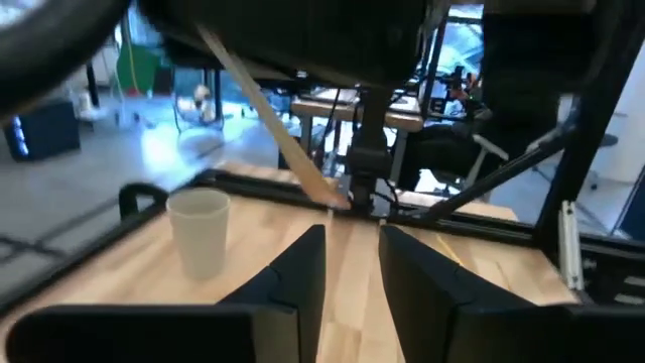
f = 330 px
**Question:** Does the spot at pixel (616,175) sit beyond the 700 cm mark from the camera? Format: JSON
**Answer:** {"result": false}

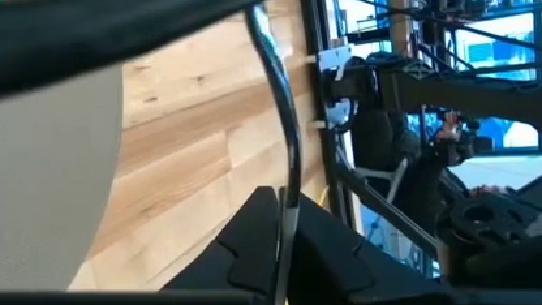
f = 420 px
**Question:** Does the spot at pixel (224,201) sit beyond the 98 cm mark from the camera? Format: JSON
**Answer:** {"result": false}

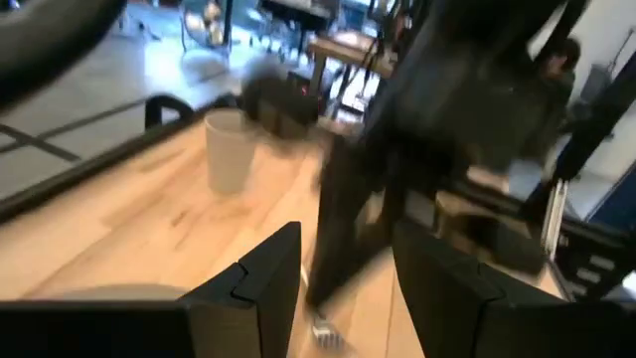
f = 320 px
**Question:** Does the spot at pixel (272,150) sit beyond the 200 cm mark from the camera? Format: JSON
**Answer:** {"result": false}

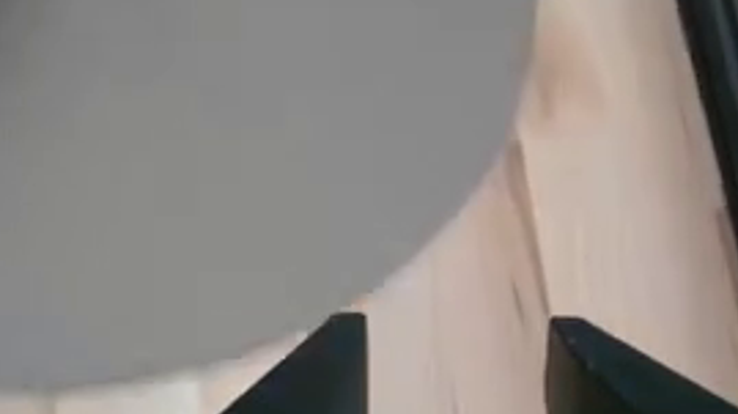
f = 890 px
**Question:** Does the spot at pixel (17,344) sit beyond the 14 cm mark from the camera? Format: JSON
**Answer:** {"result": true}

